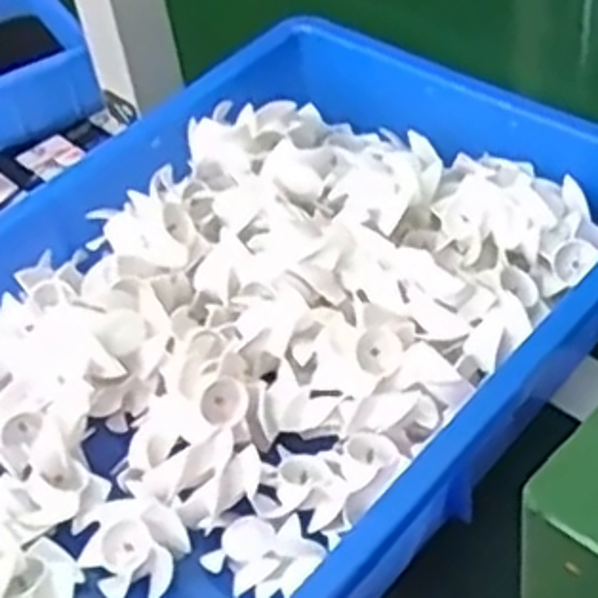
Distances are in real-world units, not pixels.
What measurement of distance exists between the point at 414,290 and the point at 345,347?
0.155 feet

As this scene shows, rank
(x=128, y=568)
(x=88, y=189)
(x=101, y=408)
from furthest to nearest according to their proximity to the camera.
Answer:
(x=88, y=189), (x=101, y=408), (x=128, y=568)

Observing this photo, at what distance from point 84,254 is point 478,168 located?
22.0 centimetres

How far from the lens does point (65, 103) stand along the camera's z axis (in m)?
0.766

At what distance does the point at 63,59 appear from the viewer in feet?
2.463

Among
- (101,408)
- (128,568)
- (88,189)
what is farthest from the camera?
(88,189)

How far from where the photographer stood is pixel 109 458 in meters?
0.550

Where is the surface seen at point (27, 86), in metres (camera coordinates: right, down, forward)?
(-0.180, -0.142, 0.756)

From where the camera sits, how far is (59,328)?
53.6 centimetres

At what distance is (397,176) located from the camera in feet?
1.862

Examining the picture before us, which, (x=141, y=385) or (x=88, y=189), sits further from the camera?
(x=88, y=189)

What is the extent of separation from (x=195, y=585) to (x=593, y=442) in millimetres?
336

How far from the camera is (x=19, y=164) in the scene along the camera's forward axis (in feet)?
2.480

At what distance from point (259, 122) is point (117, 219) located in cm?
9.9

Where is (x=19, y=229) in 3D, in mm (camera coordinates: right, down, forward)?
(-144, -36, 585)

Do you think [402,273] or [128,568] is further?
[402,273]

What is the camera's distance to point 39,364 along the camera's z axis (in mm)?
538

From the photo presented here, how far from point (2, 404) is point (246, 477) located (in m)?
0.129

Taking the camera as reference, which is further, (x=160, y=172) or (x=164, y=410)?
(x=160, y=172)

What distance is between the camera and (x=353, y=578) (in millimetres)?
414

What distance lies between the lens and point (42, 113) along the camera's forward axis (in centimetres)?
76.6

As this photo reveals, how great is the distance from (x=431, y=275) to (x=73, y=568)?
21.5cm

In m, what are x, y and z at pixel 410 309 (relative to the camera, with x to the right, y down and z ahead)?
(0.054, 0.005, 0.526)
